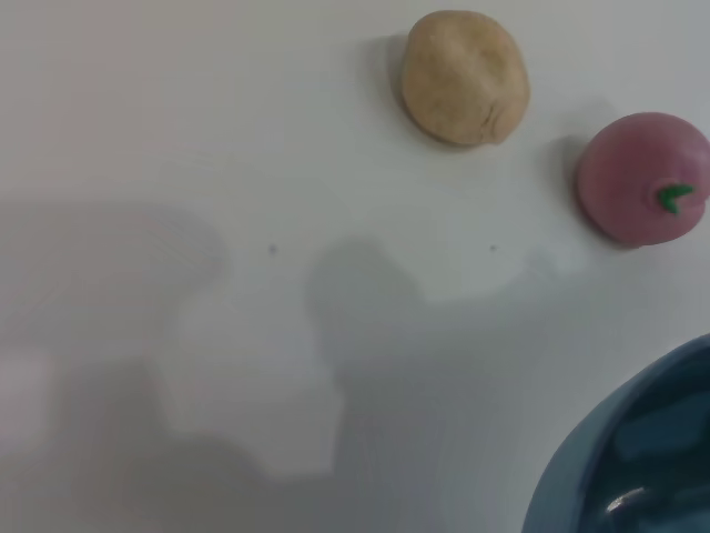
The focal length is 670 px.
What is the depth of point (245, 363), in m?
0.251
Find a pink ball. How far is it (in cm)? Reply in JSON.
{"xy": [643, 179], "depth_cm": 32.6}
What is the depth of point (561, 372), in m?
0.308
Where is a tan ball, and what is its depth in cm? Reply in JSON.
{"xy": [465, 76], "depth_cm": 30.2}
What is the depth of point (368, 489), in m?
0.252
